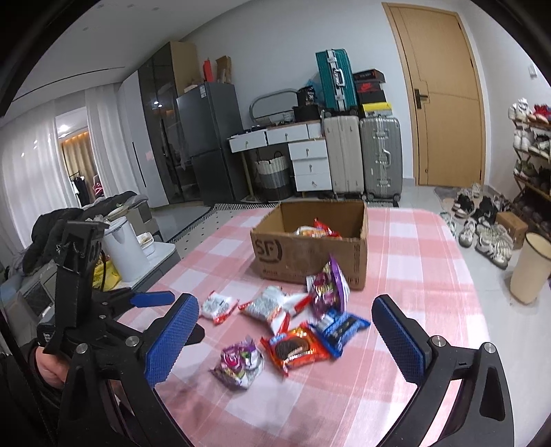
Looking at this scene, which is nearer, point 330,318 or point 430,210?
point 330,318

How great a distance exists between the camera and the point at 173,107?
2.228 metres

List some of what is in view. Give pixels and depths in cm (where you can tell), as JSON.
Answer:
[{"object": "open cardboard box", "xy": [310, 254], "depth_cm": 34.3}, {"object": "pink checked tablecloth", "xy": [413, 275], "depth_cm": 34.5}, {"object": "orange cookie pack", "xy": [294, 349], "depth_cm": 24.5}, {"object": "blue pack", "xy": [339, 327], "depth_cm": 26.1}, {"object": "beige bin", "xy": [530, 268]}, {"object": "white kettle", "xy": [124, 248], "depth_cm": 64.6}]

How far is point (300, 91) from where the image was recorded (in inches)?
69.88

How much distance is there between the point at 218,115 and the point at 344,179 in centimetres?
158.8

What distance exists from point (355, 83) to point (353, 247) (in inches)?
80.20

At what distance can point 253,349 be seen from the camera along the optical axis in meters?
0.224

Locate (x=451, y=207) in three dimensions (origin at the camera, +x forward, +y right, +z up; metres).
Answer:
(1.507, 1.528, 0.288)

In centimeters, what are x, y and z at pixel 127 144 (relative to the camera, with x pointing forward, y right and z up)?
(266.5, -279.5, 165.7)

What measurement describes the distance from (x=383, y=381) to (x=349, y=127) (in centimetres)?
190.4

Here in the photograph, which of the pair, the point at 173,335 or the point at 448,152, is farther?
the point at 448,152

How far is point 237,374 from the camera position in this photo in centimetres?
20.7

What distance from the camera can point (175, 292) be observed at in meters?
0.446

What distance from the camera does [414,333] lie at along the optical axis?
0.069 metres

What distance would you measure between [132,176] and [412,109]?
14.169ft

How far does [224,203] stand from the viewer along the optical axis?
2617 millimetres

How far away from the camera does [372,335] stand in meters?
0.265

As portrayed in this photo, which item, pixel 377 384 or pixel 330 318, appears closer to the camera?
pixel 377 384
